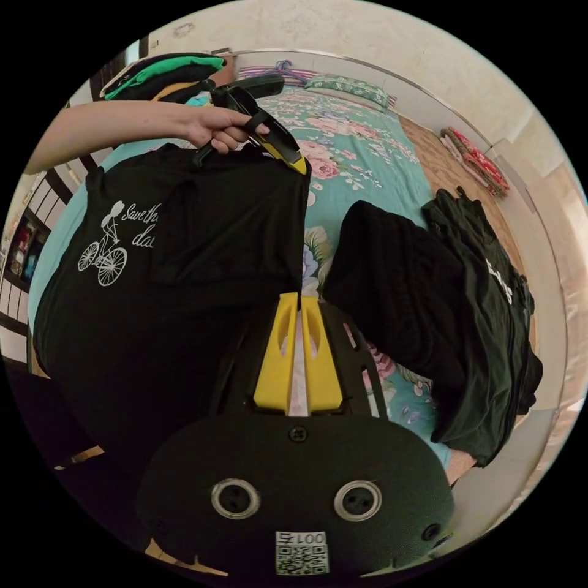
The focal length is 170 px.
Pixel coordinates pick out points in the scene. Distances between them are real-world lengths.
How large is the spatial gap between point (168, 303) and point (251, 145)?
36.5 cm

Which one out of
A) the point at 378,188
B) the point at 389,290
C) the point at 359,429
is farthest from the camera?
the point at 378,188

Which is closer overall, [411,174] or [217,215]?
[217,215]

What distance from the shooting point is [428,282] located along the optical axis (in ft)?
0.66

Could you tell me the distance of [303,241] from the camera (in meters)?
0.24

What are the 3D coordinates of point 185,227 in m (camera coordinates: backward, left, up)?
(-0.231, 0.178, 0.114)

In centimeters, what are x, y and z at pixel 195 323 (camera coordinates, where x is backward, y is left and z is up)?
(-20.2, 13.1, -3.3)

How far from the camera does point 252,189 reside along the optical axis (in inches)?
10.28

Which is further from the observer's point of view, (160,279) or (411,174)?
(411,174)

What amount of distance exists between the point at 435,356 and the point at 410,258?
5.10 inches

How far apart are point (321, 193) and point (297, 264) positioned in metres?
0.18

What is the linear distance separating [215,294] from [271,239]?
0.11m

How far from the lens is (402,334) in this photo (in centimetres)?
16.2

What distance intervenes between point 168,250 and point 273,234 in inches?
6.70

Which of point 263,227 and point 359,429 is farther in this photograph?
point 263,227

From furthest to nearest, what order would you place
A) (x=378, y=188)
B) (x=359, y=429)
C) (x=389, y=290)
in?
(x=378, y=188) → (x=389, y=290) → (x=359, y=429)

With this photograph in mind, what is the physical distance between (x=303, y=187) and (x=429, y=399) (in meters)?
0.43

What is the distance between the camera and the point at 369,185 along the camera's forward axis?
33.9cm

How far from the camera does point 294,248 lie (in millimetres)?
235

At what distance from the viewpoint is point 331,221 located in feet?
0.92

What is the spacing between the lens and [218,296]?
213 mm

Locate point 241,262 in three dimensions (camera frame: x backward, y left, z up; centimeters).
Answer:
(-22.8, 7.5, 5.0)

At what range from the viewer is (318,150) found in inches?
13.99
